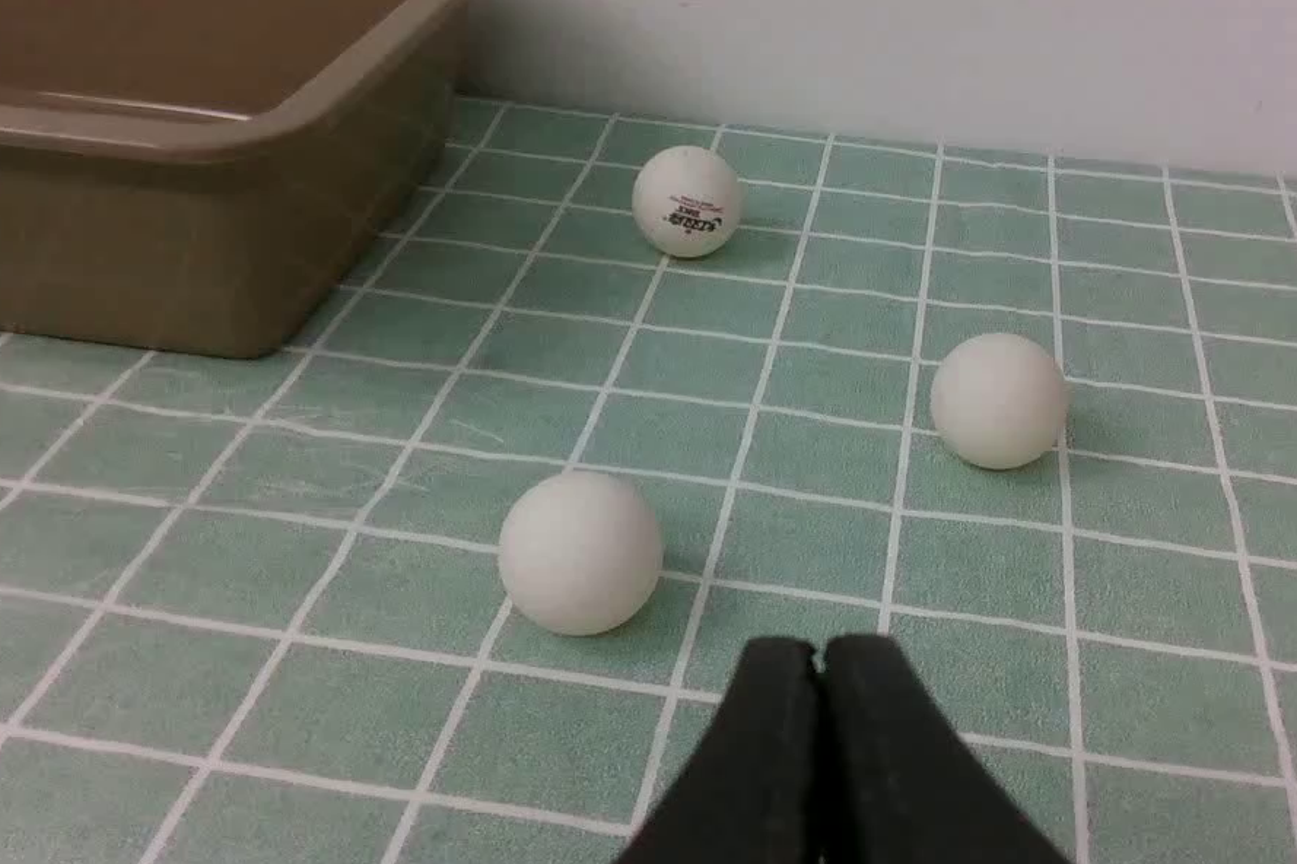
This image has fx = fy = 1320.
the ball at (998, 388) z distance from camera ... 14.9 inches.
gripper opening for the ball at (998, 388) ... 1.5 inches.
